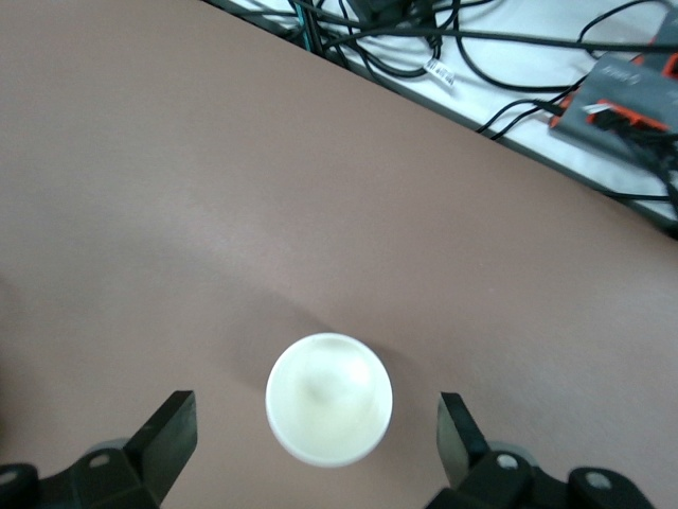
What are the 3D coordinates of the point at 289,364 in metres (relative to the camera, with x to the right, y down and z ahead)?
(-0.033, 0.065, 0.256)

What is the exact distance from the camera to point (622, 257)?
1.108 feet

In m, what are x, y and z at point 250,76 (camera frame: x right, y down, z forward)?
(-0.079, -0.156, 0.351)

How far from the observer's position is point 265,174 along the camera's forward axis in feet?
1.128

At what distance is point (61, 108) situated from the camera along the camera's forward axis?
1.143ft

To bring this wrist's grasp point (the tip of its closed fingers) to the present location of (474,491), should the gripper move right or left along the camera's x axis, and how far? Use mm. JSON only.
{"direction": "right", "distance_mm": 39}

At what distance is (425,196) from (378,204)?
0.129 feet

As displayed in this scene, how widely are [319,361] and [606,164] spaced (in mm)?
289

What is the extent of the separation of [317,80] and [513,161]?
0.180 m

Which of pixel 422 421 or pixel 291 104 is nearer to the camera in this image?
pixel 422 421

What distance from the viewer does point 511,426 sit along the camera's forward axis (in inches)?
12.85

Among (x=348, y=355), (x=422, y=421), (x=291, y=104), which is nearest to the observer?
(x=348, y=355)

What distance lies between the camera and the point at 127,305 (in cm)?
33.5

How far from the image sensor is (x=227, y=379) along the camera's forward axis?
33.0 centimetres

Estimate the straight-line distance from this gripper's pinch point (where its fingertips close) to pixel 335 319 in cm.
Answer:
17.0

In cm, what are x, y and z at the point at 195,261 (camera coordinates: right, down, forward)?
(-12.1, 0.2, 33.8)

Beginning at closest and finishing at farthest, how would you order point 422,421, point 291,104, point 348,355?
point 348,355 < point 422,421 < point 291,104

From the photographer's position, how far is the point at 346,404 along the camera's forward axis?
0.263 meters

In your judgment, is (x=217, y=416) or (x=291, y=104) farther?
(x=291, y=104)

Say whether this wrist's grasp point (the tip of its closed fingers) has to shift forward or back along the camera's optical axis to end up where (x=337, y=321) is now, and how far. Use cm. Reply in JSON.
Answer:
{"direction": "forward", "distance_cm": 17.0}

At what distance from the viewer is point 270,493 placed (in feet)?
1.058

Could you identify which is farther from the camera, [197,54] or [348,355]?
[197,54]

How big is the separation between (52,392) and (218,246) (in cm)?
17.8

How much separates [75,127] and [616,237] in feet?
1.525

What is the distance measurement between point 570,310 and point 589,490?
0.906 feet

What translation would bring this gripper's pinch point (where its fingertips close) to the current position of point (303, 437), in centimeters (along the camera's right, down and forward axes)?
(-1.4, 4.7, 8.7)

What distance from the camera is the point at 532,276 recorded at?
13.25 inches
